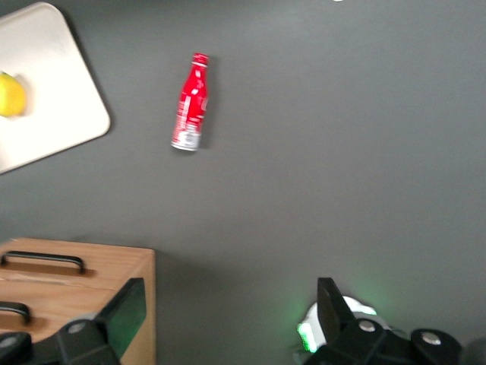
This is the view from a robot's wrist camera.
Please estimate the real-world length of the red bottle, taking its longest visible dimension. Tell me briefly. I'd guess 18.5 cm.
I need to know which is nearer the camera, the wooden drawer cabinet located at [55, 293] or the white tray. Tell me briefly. Pretty sure it's the wooden drawer cabinet.
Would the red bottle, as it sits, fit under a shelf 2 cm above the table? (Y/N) N.
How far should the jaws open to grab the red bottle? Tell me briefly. It's about 4.8 cm across.
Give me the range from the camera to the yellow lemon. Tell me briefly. Close to 57.7 cm.
